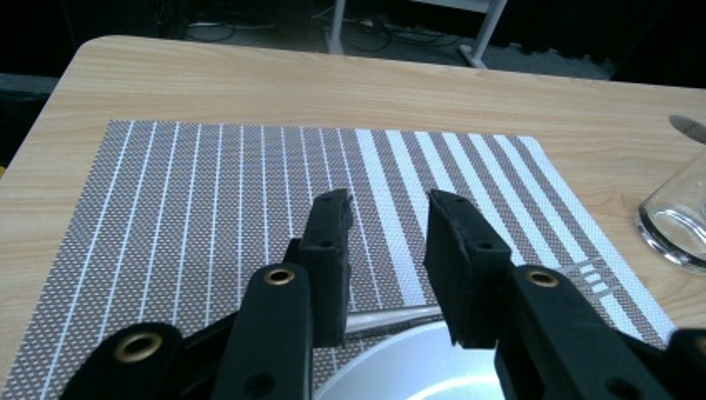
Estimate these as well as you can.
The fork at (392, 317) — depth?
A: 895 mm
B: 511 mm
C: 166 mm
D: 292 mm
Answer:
C
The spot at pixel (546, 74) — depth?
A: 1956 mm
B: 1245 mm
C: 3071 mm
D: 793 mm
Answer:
A
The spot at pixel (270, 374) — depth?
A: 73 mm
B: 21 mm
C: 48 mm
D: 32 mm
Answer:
C
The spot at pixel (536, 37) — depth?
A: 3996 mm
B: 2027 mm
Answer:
B
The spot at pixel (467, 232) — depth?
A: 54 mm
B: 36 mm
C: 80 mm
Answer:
C
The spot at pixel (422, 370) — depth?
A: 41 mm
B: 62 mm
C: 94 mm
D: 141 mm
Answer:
D
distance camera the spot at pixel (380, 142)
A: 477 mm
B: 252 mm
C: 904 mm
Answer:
B
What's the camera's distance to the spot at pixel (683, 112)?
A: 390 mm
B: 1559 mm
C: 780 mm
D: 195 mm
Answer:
A
